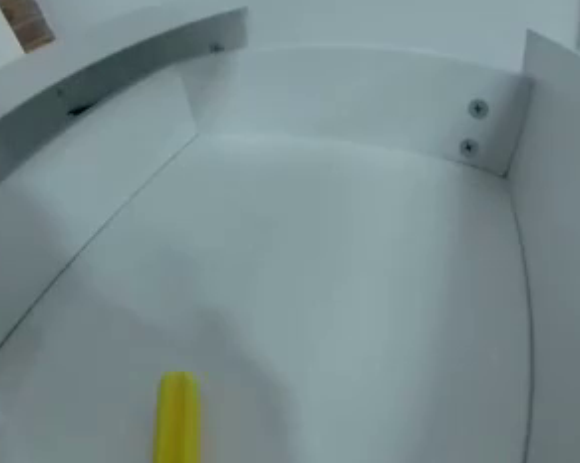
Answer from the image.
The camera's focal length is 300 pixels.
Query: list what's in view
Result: A white open drawer or box, two screws in its panel, and a yellow bar-like object at the bottom edge.
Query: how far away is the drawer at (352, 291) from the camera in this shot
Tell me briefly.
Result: Around 14.9 cm.
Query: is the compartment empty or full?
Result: looks empty
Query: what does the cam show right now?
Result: A close view into a plain white drawer-like compartment, with something yellow poking in from the bottom of the frame.
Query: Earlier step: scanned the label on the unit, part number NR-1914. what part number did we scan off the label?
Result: NR-1914
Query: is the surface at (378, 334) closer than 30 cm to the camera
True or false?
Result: true
